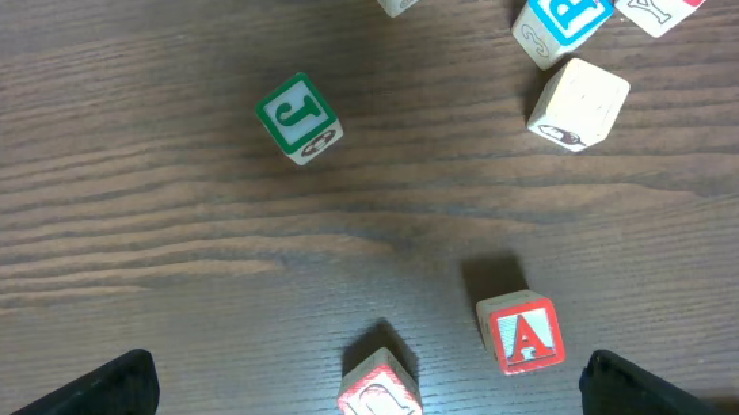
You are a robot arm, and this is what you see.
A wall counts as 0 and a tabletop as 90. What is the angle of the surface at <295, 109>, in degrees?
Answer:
90
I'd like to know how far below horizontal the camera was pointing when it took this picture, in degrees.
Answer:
86
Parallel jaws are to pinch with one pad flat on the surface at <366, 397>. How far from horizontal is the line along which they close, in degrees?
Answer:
88
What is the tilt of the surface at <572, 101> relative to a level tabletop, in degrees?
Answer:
2
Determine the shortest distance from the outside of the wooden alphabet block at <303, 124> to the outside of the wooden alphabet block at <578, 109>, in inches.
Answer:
3.6
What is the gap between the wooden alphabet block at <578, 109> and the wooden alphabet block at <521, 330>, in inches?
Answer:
2.9
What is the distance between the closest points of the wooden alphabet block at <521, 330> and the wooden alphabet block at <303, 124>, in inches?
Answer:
4.2
